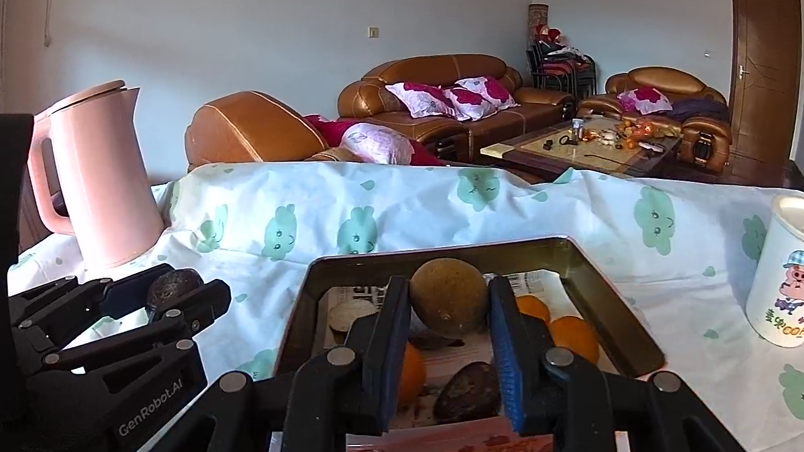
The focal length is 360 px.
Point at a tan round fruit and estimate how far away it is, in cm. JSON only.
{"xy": [449, 298], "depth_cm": 11.2}
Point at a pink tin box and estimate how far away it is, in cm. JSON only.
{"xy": [613, 307], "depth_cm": 20.5}
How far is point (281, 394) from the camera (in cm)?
6.8
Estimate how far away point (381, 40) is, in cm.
282.4
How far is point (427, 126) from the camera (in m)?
2.207
